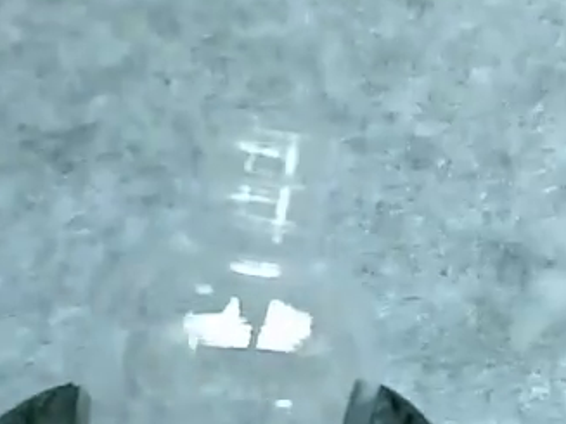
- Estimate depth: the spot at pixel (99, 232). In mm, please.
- The depth is 168 mm.
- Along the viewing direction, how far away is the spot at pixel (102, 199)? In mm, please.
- Looks like 168 mm.
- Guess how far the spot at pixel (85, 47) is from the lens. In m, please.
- Estimated at 0.165 m.
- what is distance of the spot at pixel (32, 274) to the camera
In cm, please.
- It's 16.6 cm away.
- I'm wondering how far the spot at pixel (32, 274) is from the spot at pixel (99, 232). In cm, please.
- Best guess: 1.7 cm.
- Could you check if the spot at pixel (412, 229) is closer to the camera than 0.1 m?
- no
